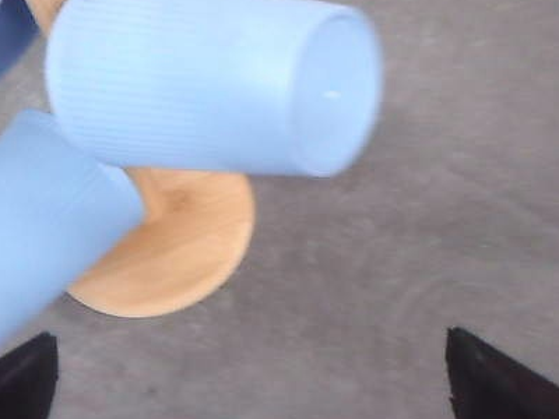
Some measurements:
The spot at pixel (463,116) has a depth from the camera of 48.9 cm.
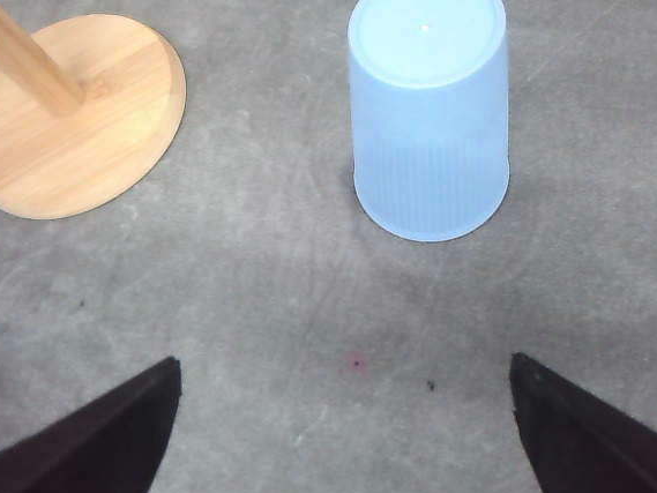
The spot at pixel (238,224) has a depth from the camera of 29.6 cm.
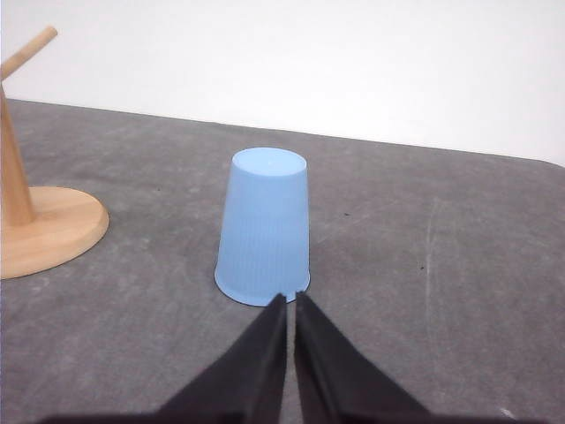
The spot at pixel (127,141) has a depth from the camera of 60.4 cm.
